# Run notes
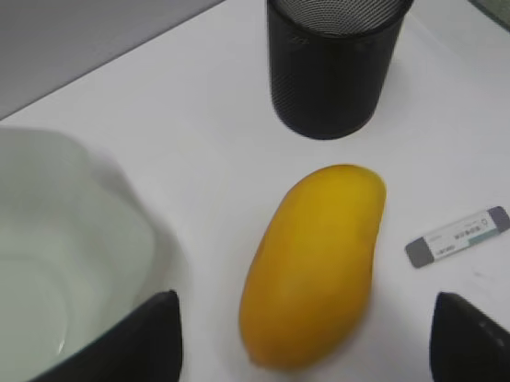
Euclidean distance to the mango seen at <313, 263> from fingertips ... 4 inches
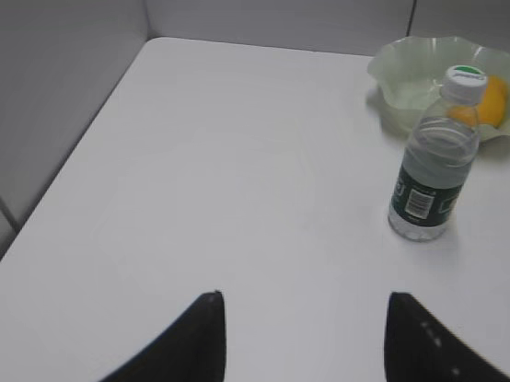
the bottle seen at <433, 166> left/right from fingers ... Right: 4 inches
